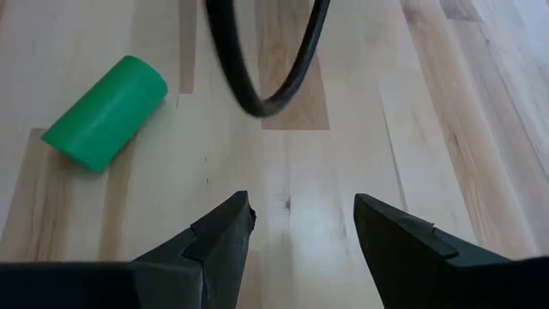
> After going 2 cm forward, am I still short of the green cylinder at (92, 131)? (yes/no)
yes
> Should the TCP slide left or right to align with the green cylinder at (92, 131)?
left
